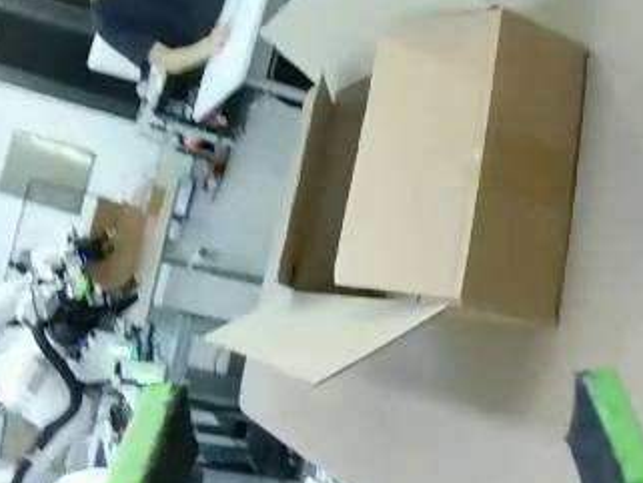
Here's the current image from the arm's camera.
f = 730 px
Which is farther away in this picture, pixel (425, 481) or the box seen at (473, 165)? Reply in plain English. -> Pixel (425, 481), by depth.
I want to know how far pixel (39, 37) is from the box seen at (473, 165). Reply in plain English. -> 615.9 cm or so.
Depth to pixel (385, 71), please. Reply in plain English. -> 61.8 cm or so.
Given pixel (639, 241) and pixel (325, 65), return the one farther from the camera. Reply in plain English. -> Pixel (325, 65) is the farther one.
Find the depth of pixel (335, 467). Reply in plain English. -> Close to 85.8 cm.
